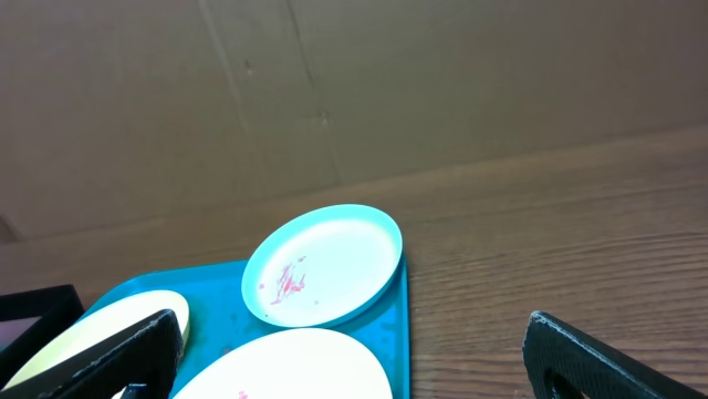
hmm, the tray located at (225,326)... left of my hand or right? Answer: left
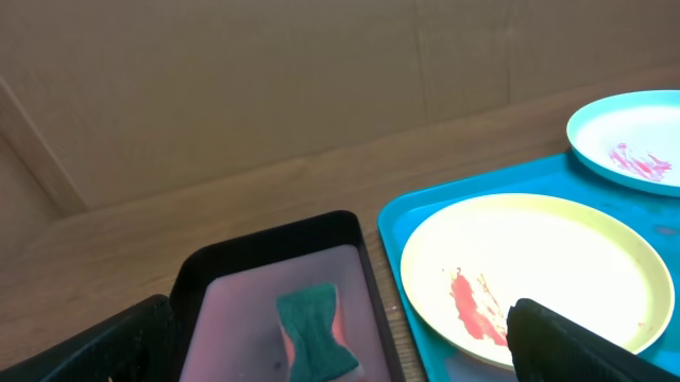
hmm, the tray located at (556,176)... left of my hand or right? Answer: right
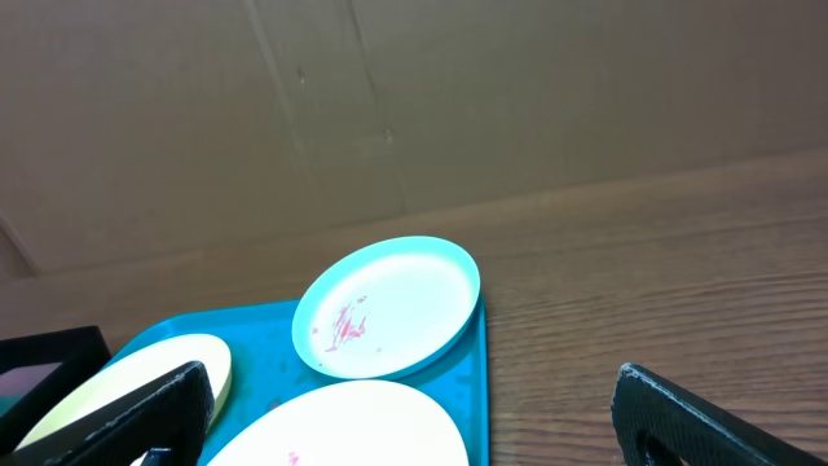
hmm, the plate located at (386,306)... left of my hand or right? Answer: left
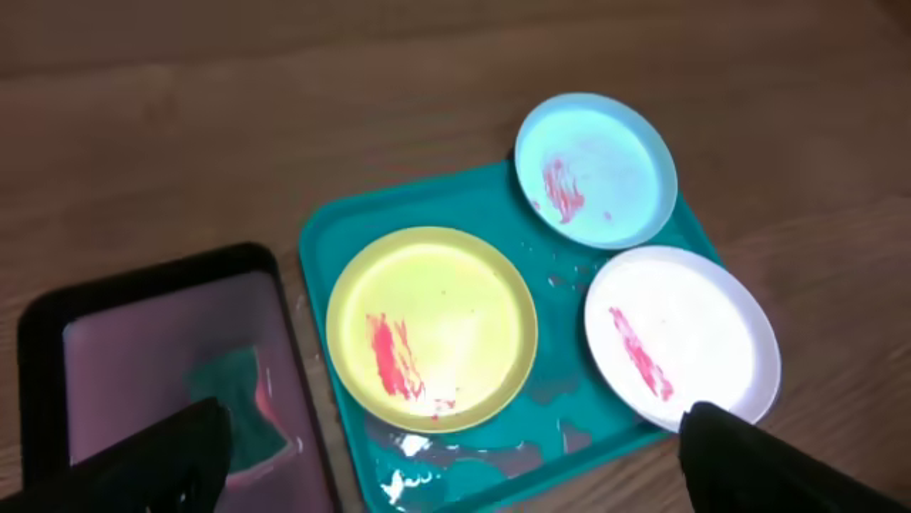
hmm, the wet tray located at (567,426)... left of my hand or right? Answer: right
